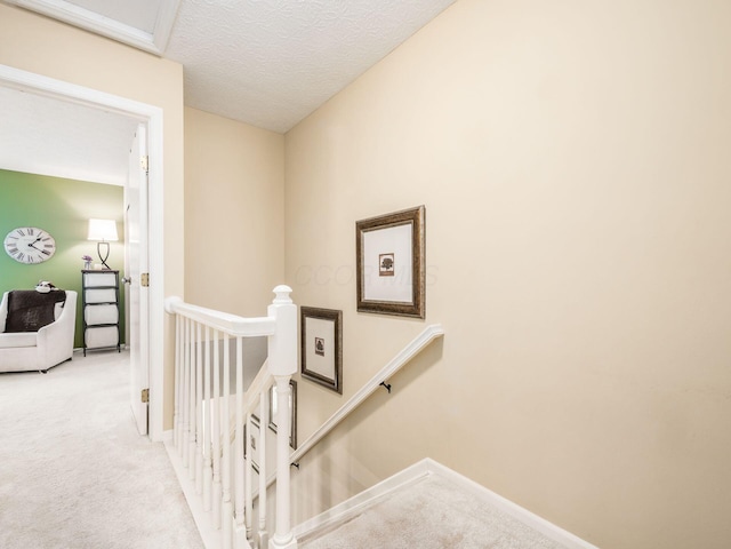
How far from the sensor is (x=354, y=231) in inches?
95.8

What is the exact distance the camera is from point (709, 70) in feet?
3.46

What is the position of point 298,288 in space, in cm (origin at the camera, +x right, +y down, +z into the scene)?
(-57, 12, 304)

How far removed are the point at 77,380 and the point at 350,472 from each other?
280 cm

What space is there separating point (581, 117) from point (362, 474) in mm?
2256

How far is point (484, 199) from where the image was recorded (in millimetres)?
1641

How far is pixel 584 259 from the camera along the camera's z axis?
132 cm

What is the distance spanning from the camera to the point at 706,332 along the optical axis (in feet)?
3.48

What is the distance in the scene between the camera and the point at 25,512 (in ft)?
4.68

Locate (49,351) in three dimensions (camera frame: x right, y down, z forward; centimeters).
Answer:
(-325, 79, 367)

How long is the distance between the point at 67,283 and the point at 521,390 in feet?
18.8

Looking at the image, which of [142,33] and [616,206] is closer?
[616,206]

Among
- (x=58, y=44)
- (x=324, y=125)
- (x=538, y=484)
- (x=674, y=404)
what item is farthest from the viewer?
(x=324, y=125)

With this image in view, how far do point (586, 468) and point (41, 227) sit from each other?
6.17 metres

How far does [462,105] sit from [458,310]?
1.00 metres

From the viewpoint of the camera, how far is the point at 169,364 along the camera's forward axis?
211 cm

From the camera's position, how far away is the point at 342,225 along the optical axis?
8.36 ft

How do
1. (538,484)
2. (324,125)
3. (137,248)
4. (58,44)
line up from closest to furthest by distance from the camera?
(538,484) → (58,44) → (137,248) → (324,125)

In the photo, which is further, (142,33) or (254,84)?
(254,84)

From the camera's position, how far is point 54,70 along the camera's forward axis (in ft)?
5.91

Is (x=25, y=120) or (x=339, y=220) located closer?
(x=339, y=220)

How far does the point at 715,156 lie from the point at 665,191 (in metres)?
0.14

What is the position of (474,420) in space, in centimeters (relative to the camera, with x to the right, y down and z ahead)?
(51, 68, 167)
